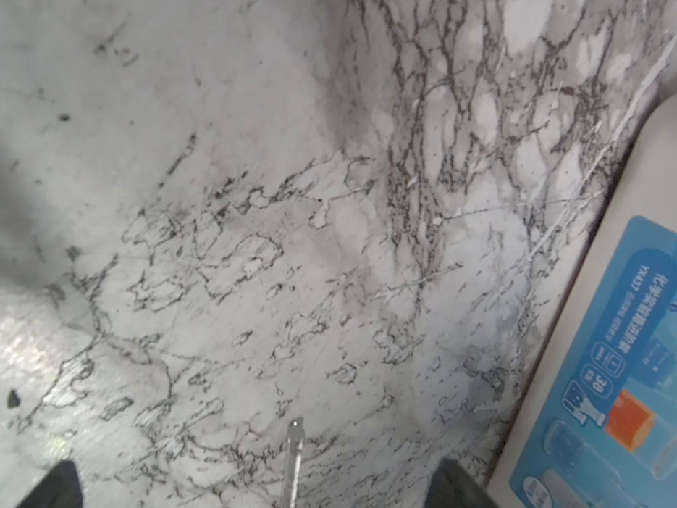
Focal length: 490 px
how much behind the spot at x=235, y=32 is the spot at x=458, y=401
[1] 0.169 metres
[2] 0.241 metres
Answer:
1
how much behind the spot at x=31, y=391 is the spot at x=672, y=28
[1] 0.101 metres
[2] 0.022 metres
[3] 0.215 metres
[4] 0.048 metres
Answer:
1
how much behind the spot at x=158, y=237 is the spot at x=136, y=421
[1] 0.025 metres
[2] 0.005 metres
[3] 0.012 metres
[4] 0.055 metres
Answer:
1
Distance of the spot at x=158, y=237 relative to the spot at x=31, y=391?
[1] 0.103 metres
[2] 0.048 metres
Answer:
2
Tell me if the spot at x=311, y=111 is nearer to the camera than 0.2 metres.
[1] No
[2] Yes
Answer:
2
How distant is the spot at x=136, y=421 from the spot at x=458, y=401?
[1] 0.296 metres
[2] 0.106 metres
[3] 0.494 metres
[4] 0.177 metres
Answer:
4
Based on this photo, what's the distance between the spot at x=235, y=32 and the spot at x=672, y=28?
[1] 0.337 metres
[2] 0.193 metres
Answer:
2
